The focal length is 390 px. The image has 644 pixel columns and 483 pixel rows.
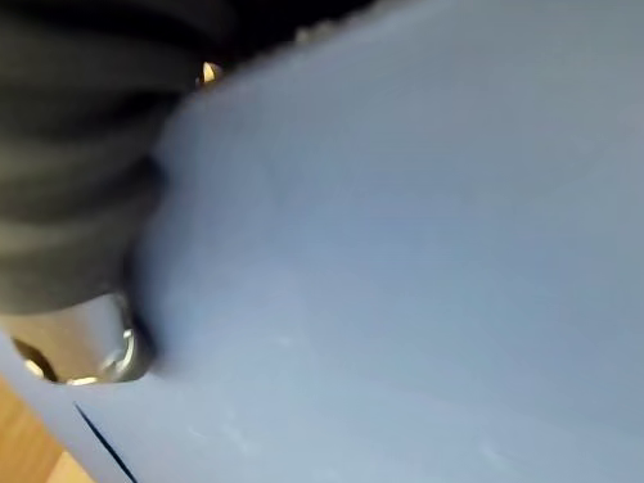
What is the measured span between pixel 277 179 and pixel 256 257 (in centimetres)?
1.5

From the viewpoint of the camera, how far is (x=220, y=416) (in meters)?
0.09

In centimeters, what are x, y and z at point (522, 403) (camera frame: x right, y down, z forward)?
(2.8, 2.3, 5.7)

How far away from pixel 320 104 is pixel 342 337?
3.7 centimetres

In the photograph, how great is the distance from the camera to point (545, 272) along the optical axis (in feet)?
0.19

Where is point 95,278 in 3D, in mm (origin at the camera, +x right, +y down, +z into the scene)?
(-42, 7, 69)

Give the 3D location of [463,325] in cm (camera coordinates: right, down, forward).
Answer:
(2.2, 1.3, 6.3)

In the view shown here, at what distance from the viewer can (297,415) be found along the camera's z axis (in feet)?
0.27

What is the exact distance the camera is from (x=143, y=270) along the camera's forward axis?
79 millimetres

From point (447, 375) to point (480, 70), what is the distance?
43 millimetres

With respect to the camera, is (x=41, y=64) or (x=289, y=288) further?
(x=289, y=288)

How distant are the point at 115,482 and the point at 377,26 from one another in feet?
0.63

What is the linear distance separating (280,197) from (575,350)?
0.05 metres

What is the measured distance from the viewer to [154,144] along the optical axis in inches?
2.56

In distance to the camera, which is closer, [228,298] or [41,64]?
[41,64]

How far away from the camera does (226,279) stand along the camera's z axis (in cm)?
7.1

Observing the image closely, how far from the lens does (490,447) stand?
0.06 metres

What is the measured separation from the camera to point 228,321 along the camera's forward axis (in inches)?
2.99

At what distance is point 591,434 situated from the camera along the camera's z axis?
0.05 meters

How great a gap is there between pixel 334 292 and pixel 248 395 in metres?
0.04

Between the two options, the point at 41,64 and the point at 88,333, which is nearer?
the point at 41,64
